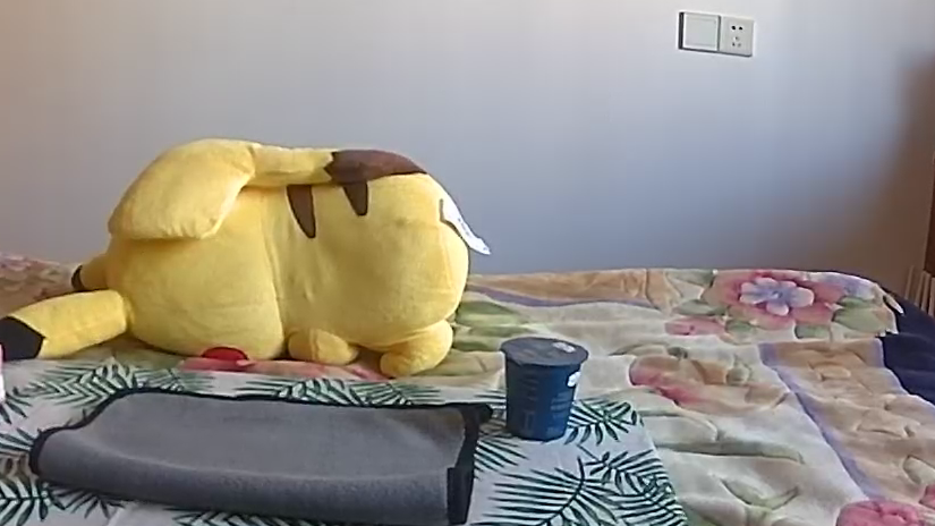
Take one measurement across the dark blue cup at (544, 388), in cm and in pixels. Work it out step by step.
Actual size ≈ 5.3 cm
Opposite edges: (506, 388), (575, 388)
Apparent size = 575 - 506 = 69 px
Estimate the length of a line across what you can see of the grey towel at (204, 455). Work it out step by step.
Actual size ≈ 30.1 cm
Opposite edges: (33, 449), (473, 466)
Apparent size = √((473 - 33)² + (466 - 449)²) = 440 px
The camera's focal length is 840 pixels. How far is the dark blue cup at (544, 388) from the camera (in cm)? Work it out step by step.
Depth = focal length × actual size / apparent size = 840 × 5.3 / 69 = 64.5 cm
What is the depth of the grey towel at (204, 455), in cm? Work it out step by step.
Depth = focal length × actual size / apparent size = 840 × 30.1 / 440 = 57.5 cm
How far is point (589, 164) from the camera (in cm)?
180.2
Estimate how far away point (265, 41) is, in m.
1.770
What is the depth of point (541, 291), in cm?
108.2
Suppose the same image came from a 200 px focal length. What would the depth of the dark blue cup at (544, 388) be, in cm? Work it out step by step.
Depth = focal length × actual size / apparent size = 200 × 5.3 / 69 = 15.4 cm
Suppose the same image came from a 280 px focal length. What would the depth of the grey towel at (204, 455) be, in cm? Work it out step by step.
Depth = focal length × actual size / apparent size = 280 × 30.1 / 440 = 19.2 cm
